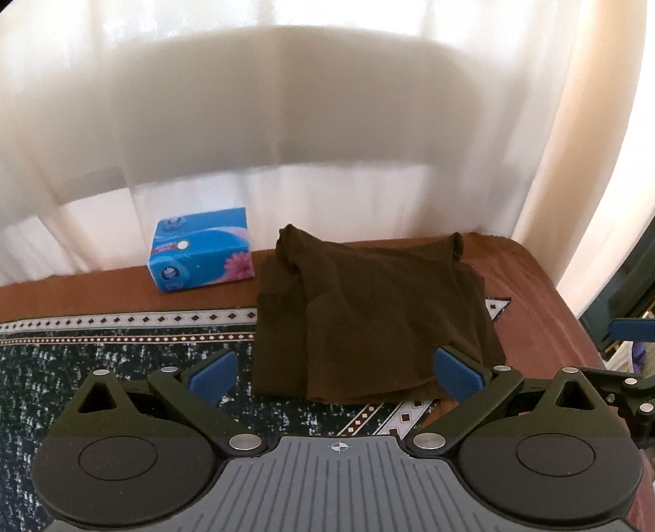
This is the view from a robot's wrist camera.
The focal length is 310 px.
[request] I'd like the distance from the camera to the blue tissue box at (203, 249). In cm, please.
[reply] 35.2
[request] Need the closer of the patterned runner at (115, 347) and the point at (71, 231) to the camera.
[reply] patterned runner at (115, 347)
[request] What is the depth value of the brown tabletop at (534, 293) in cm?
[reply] 40.7
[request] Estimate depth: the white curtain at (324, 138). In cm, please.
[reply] 35.6
